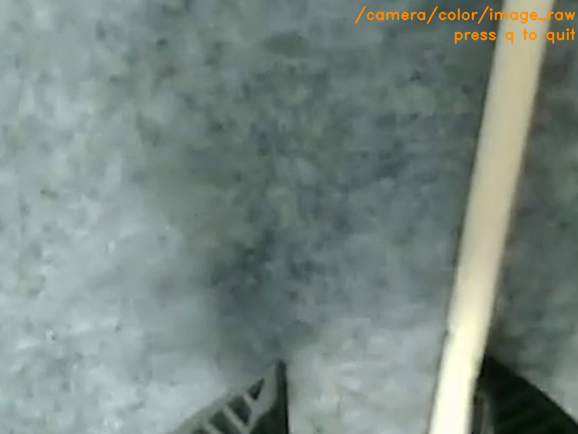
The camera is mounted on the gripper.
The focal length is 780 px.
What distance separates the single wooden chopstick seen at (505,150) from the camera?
104 mm
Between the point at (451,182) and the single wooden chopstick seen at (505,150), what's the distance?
9 mm
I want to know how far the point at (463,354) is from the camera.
121 mm
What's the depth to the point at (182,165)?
111 mm
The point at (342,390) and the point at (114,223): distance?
46 mm
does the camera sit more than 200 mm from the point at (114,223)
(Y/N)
N
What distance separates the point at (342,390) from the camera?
129 mm
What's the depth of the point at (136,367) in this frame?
127 mm
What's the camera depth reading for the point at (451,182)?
110 mm
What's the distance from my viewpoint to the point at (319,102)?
105 mm
